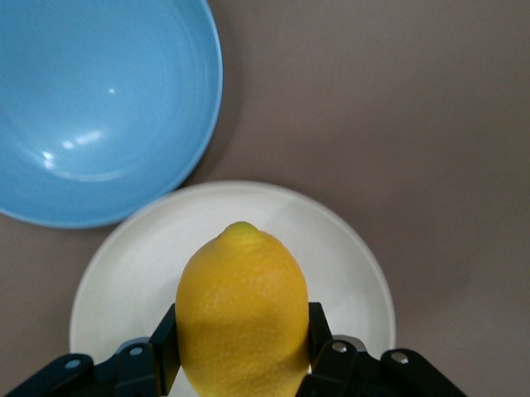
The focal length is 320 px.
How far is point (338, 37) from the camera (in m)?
0.23
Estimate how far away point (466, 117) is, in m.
0.24
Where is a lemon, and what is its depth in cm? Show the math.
Location: (242, 312)
Opposite edges: (175, 309), (307, 309)
Apparent span = 307 - 175 = 132 px
True span ≈ 5.4 cm
Distance = focal length * true span / apparent span = 320 * 5.4 / 132 = 13.1 cm
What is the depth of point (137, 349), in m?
0.11
